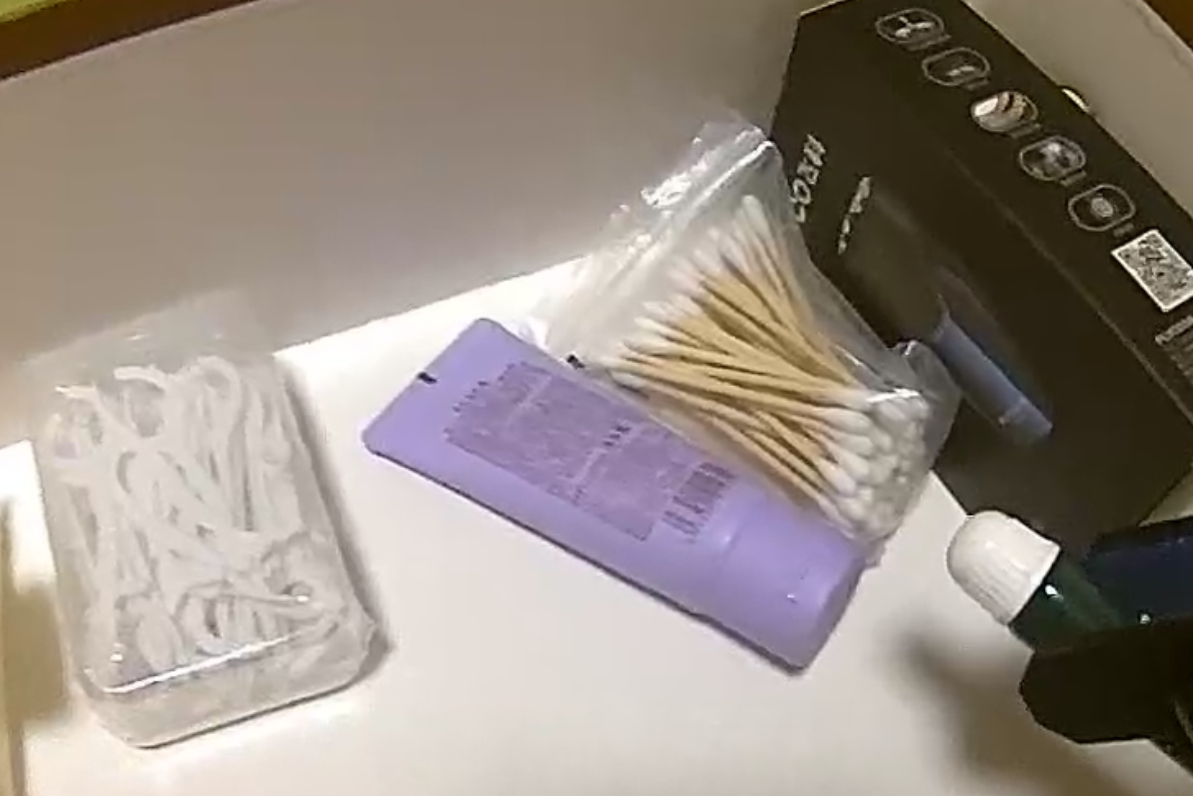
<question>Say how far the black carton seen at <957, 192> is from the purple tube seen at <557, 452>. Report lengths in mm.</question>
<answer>101 millimetres</answer>
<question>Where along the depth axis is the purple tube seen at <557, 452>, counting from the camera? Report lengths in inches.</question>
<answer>10.4 inches</answer>
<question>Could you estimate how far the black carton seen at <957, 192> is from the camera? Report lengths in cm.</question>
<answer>22.6 centimetres</answer>
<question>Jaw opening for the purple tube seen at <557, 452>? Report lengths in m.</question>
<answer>0.033 metres</answer>
